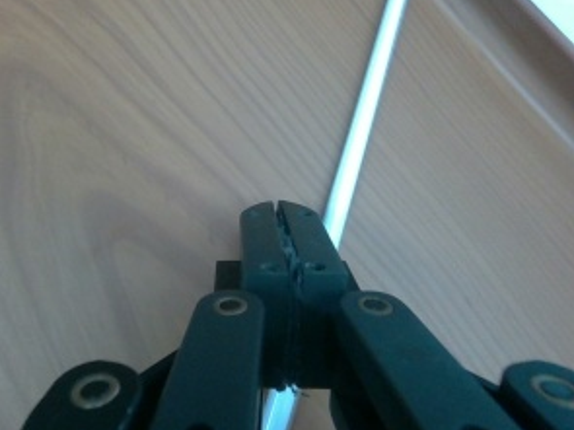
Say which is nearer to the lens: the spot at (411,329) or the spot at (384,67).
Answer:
The spot at (411,329)
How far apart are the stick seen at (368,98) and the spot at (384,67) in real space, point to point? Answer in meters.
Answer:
Approx. 0.011 m
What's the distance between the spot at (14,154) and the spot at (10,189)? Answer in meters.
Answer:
Approx. 0.010 m
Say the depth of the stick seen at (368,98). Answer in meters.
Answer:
Approx. 0.122 m
